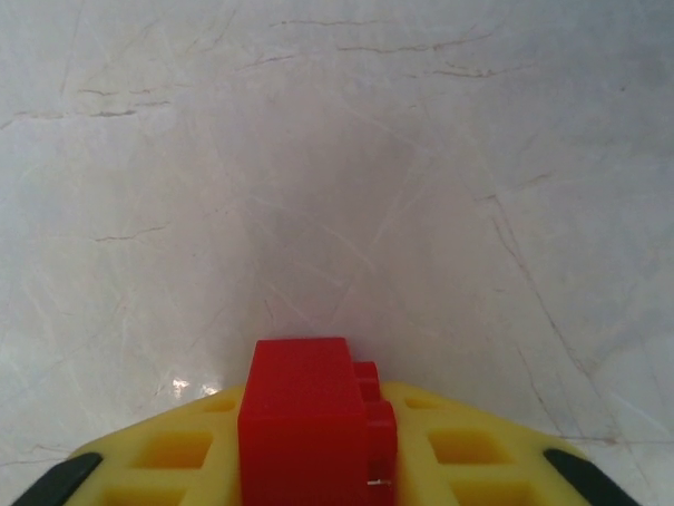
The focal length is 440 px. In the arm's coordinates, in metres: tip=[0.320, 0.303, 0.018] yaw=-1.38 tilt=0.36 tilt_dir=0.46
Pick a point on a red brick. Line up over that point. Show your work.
Red brick: at (312, 417)
Spot straight below the gripper: (319, 405)
Gap right in the picture: about 0.001 m
Gap up in the picture: about 0.012 m, ignoring height (the point only appears below the landing spot because of the viewpoint)
Picture right, in the arm's axes = (cos(yaw), sin(yaw)) = (cos(-1.38), sin(-1.38)) = (0.190, -0.982)
Picture up, in the arm's axes = (-sin(yaw), cos(yaw)) = (0.982, 0.190)
Move = gap right * picture right + gap up * picture up = 0.001 * (0.190, -0.982) + 0.012 * (0.982, 0.190) = (0.012, 0.001) m
New position = tip + move = (0.320, 0.303) + (0.012, 0.001) = (0.332, 0.304) m
Distance to move = sqrt(0.012^2 + 0.001^2) = 0.012 m
Lined up before moving (within 0.02 m)? 0.012 < 0.02, so yes
